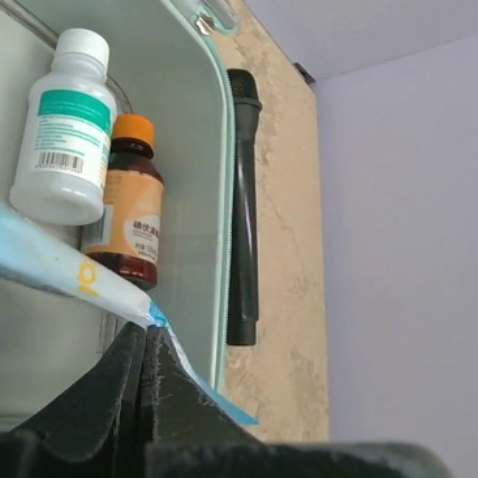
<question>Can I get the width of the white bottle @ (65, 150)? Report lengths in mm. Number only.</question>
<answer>41</answer>
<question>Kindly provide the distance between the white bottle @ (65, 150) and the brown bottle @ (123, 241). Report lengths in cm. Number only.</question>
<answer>5.6</answer>
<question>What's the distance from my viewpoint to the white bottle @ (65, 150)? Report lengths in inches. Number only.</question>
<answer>9.3</answer>
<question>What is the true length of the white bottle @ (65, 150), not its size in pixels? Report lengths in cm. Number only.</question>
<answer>10.4</answer>
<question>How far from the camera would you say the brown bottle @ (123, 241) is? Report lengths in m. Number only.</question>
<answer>0.266</answer>
